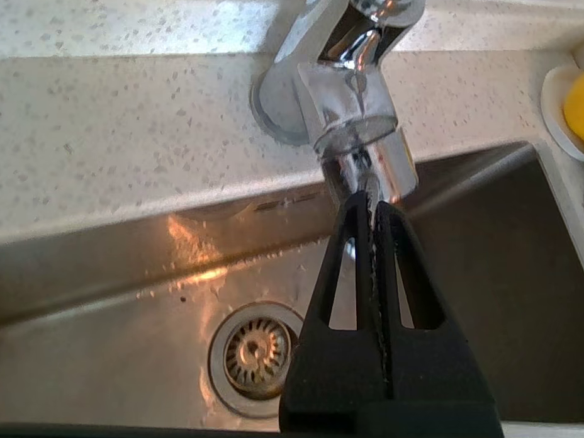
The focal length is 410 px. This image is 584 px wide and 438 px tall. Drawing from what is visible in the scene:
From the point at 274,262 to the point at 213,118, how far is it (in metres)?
0.233

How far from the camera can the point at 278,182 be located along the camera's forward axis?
224 millimetres

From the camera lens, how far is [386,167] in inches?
7.02

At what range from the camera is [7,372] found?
1.050 ft

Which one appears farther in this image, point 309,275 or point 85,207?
point 309,275

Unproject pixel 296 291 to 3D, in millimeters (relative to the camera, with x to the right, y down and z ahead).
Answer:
(6, 77, 434)

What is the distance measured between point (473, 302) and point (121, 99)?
0.411 metres

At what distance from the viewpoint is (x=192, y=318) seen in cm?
38.4

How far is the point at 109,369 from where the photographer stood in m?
0.347

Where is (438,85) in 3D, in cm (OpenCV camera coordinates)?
(11.2, -10.2, 30.4)

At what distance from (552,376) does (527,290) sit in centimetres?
9.0

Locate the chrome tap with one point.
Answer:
(358, 114)

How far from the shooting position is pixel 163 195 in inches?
7.86

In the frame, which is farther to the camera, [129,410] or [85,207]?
[129,410]

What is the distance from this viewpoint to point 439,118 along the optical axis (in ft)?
0.969

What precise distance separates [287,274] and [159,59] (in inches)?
10.56

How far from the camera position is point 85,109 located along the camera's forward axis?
0.632 feet

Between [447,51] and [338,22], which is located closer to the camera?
[338,22]
